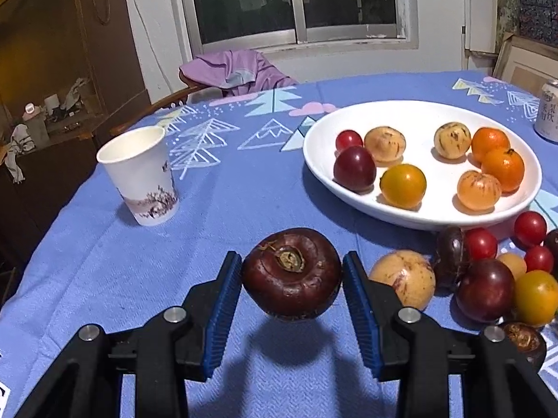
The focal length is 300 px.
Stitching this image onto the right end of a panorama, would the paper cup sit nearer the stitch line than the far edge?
yes
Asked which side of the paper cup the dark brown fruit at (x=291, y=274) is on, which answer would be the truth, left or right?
right
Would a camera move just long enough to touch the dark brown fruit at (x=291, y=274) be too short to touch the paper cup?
yes
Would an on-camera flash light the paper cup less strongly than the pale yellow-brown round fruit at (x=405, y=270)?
yes
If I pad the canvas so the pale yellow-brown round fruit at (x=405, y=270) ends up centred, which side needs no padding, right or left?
left
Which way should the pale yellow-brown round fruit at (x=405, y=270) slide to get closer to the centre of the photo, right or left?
left
